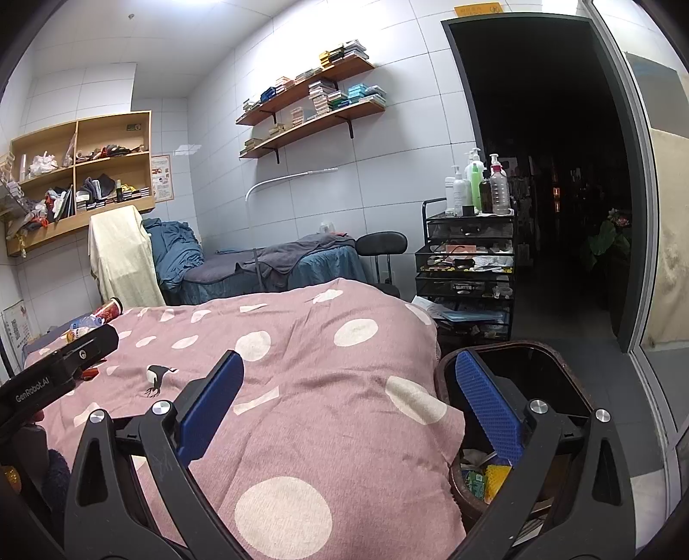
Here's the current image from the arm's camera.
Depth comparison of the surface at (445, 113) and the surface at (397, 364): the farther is the surface at (445, 113).
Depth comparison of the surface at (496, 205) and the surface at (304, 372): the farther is the surface at (496, 205).
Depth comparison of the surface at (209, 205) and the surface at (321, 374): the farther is the surface at (209, 205).
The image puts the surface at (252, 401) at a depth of 30.7 cm.
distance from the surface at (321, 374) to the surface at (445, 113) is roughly 141.3 cm
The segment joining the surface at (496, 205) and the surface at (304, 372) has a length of 82.3 cm.
